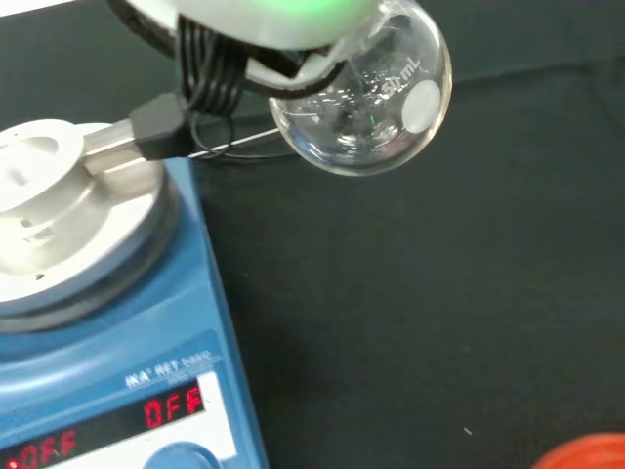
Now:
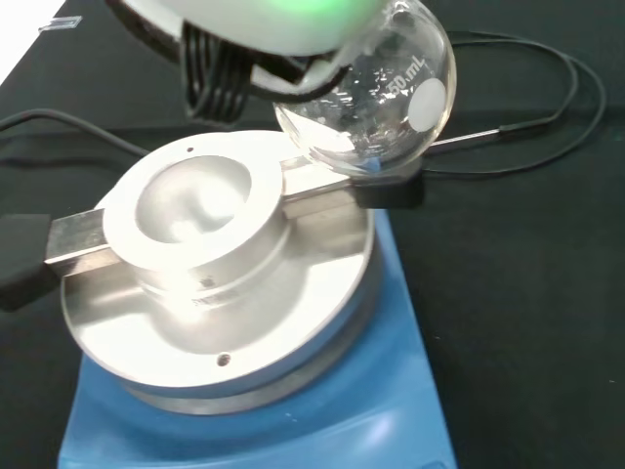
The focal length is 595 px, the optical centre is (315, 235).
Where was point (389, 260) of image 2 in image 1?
[189, 209]
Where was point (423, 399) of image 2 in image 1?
[203, 292]
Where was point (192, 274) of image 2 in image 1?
[10, 215]
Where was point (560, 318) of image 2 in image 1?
[335, 247]
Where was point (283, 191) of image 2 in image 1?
[84, 152]
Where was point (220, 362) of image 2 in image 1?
[37, 278]
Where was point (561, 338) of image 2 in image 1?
[335, 260]
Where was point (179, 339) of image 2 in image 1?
[6, 271]
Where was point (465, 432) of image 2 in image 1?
[261, 334]
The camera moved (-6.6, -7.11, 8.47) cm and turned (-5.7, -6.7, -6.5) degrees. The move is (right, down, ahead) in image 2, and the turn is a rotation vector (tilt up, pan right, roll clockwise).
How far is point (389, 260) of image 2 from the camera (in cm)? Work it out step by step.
In image 1: (189, 209)
Lens distortion: small
With the camera's turn undone = (189, 209) rotated by (5.7, 6.7, 6.5) degrees = (266, 140)
Shift in x = 266 - 389 = -123 px
Pixels from centre = 266 - 315 = -49 px
Depth = (focal length * move right - pixels from centre * move ahead) / shift = (595 * (-6.6) - (-49) * 8.47) / (-123) = (-3927 - (-415.03)) / (-123) = -3511.97 / (-123) = 28.6 cm
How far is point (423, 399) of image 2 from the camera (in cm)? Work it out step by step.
In image 1: (203, 292)
Lens distortion: small
With the camera's turn undone = (203, 292) rotated by (5.7, 6.7, 6.5) degrees = (272, 223)
Shift in y = 223 - 399 = -176 px
Pixels from centre = 223 - 235 = -12 px
Depth = (focal length * move down - pixels from centre * move ahead) / shift = (595 * (-7.11) - (-12) * 8.47) / (-176) = (-4230.45 - (-101.64)) / (-176) = -4128.81 / (-176) = 23.5 cm
